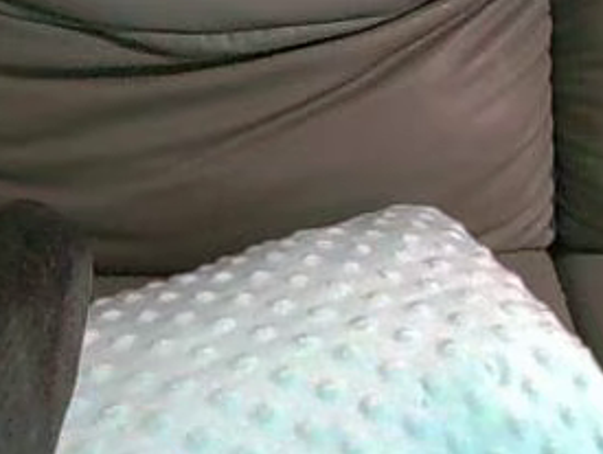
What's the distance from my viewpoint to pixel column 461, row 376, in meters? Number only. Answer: 0.394
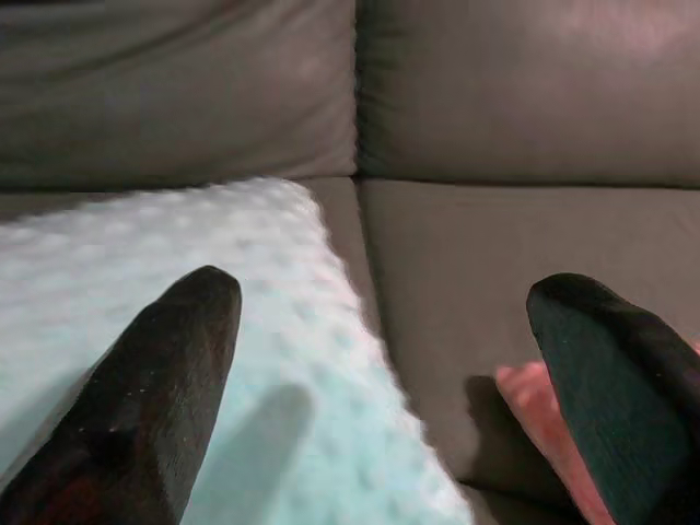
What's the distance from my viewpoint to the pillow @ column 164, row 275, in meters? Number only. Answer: 0.188
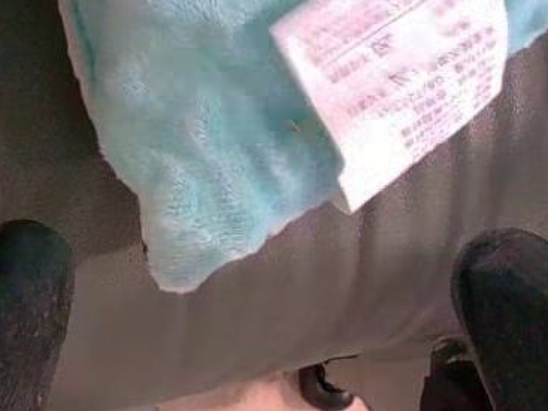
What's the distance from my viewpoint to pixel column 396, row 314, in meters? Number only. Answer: 0.232
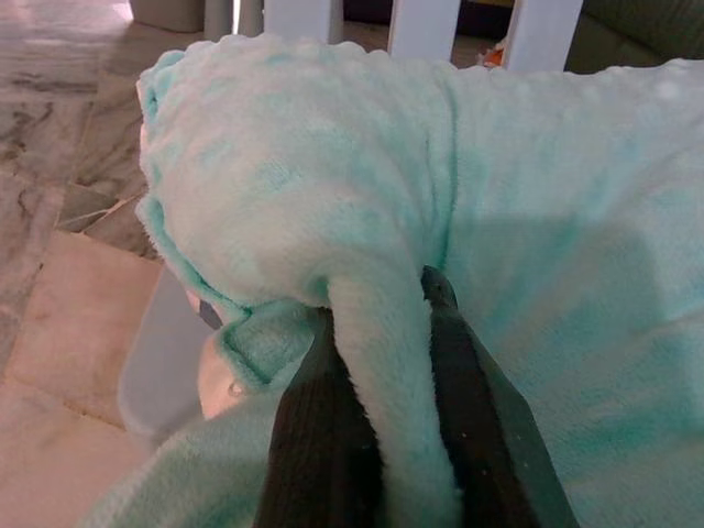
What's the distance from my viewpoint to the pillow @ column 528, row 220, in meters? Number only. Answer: 0.117
